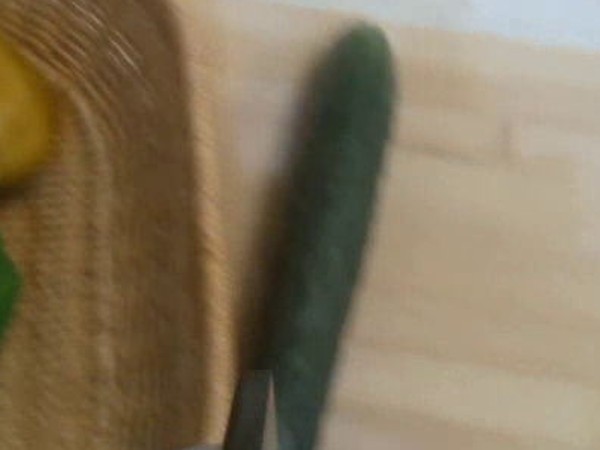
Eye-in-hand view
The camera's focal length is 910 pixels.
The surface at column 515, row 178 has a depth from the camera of 40.1cm.
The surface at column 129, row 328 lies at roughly 35.6cm from the camera.
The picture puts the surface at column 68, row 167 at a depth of 38.5cm.
